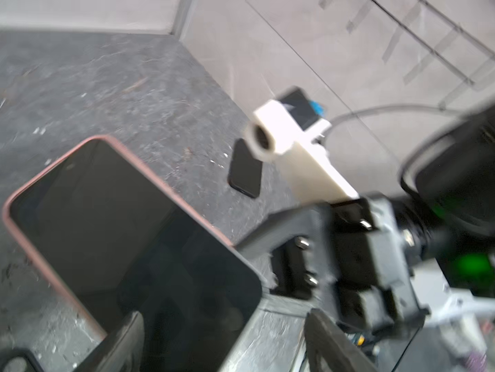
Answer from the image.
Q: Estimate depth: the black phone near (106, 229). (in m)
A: 0.134 meters
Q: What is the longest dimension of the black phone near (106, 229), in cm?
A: 14.9 centimeters
